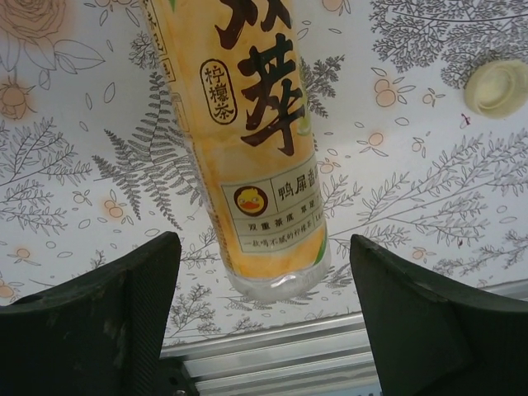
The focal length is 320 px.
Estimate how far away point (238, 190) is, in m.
0.141
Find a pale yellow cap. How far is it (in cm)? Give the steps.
Position in the image: (496, 87)
Edges: (496, 61), (496, 118)
Apparent size = 118 - 61 = 57 px
Real size ~ 3.1 cm
Distance from the camera = focal length * real size / apparent size = 320 * 3.1 / 57 = 17.4 cm
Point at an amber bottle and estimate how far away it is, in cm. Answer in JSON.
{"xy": [256, 141], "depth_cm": 13.1}
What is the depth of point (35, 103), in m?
0.181
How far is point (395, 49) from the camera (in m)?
0.173
